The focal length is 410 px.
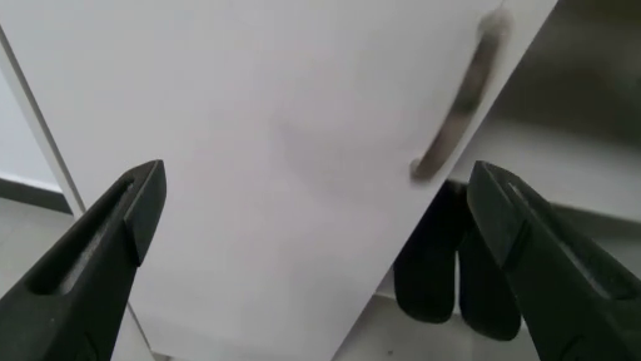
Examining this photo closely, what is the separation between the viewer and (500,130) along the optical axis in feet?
1.195

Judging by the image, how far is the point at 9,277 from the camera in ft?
2.166

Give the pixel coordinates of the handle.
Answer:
(458, 108)

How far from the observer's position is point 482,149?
1.165 ft

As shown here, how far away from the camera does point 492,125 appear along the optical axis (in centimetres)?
36.9
